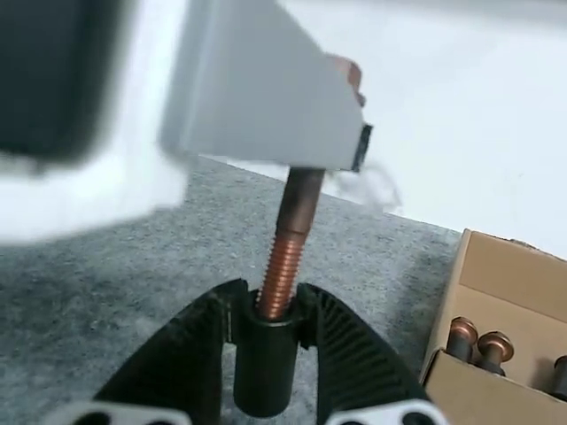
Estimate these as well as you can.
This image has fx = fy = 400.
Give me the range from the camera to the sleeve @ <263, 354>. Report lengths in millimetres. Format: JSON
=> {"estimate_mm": 114}
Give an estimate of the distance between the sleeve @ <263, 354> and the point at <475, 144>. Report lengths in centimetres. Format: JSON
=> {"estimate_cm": 35.9}
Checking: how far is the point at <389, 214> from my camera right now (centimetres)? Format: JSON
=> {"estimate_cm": 45.7}
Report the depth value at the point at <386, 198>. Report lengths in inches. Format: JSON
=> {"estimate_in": 17.9}
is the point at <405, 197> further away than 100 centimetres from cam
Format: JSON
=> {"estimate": false}
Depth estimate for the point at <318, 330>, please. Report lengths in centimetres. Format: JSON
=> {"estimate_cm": 10.4}
